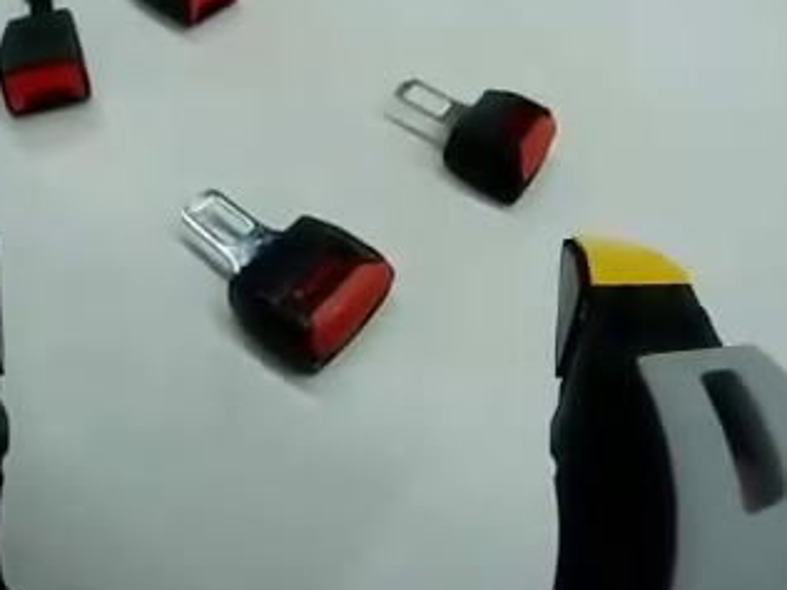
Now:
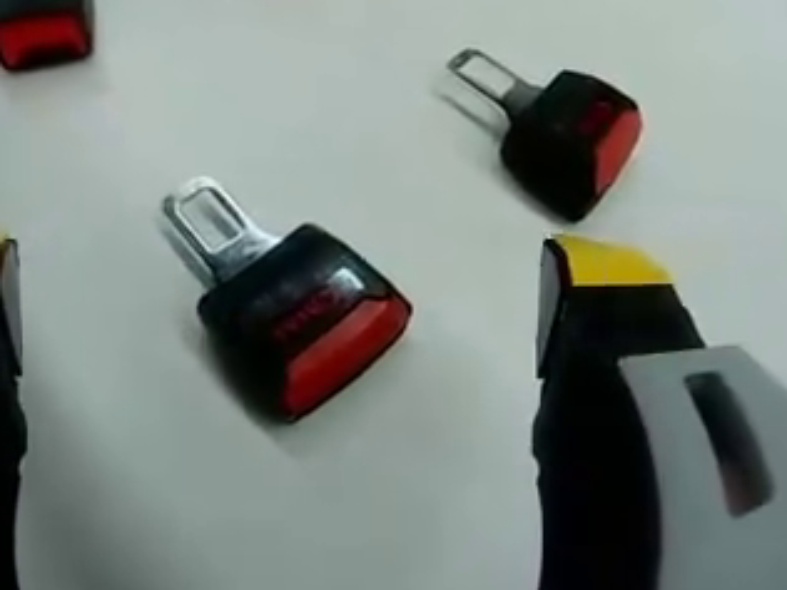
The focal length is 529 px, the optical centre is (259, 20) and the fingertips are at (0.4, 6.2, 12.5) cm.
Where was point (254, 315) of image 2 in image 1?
[275, 287]
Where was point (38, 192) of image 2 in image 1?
[63, 216]
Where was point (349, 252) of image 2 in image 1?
[343, 233]
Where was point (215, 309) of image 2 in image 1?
[241, 287]
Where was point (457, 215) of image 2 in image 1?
[413, 206]
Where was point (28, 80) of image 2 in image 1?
[34, 123]
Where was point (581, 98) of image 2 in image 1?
[504, 110]
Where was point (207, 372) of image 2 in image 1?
[236, 341]
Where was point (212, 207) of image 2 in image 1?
[221, 212]
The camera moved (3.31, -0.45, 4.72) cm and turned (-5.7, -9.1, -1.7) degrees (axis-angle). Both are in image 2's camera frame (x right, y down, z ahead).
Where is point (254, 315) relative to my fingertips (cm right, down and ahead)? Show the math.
Same point in image 1: (275, 287)
Lens distortion: significant, but it mostly cancels in the depth
Without the rotation = (275, 287) rotated by (5.7, 9.1, 1.7) degrees = (351, 229)
Parallax in x = 351 - 254 = 97 px
Pixels from centre = 351 - 259 = 92 px
Depth = (focal length * move right - pixels from centre * move ahead) / parallax = (529 * 3.31 - 92 * 4.72) / 97 = (1750.99 - 434.24) / 97 = 1316.75 / 97 = 13.6 cm
Right of the camera ~ -0.1 cm
Down from the camera ~ 8.5 cm
Offset = (right, down, depth) - fingertips = (-0.1, 8.5, 13.6) - (0.4, 6.2, 12.5) = (-0.5, 2.3, 1.1) cm
If I closed now, would that point be between the fingertips? no
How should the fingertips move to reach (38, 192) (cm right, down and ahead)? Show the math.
Same point in image 1: (63, 216)
Lens distortion: significant, but it mostly cancels in the depth
Without the rotation = (63, 216) rotated by (5.7, 9.1, 1.7) degrees = (154, 147)
Parallax in x = 154 - 38 = 116 px
Pixels from centre = 154 - 259 = -105 px
Depth = (focal length * move right - pixels from centre * move ahead) / parallax = (529 * 3.31 - (-105) * 4.72) / 116 = (1750.99 - (-495.6)) / 116 = 2246.59 / 116 = 19.4 cm
Right of the camera ~ -9.0 cm
Down from the camera ~ 7.0 cm
Offset = (right, down, depth) - fingertips = (-9.0, 7.0, 19.4) - (0.4, 6.2, 12.5) = (-9.4, 0.8, 6.9) cm
If I closed now, would that point be between the fingertips? no
